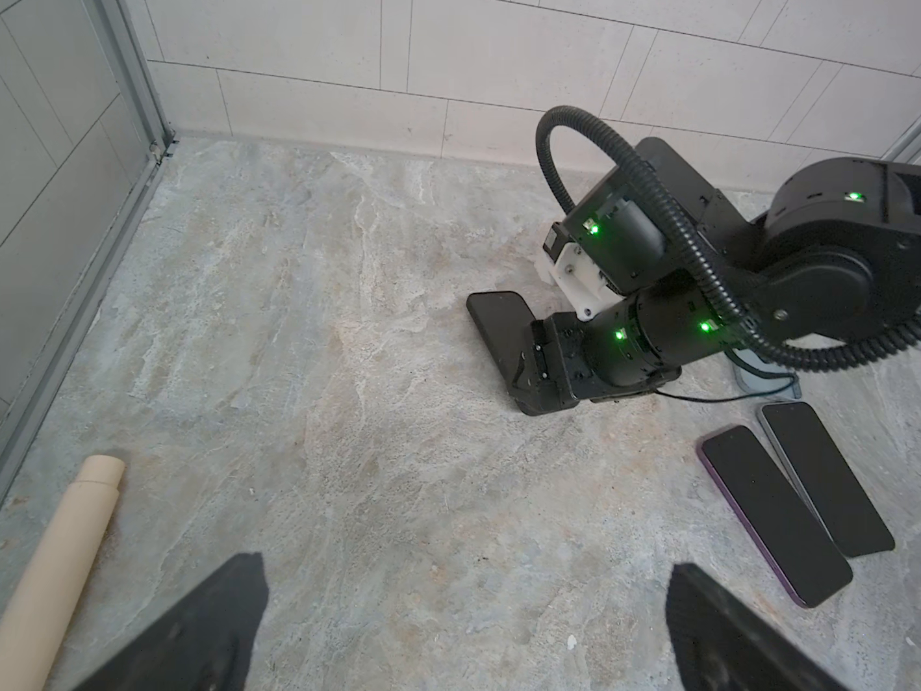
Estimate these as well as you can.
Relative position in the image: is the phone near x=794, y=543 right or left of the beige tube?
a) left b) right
b
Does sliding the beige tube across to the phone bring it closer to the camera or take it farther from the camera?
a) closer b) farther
b
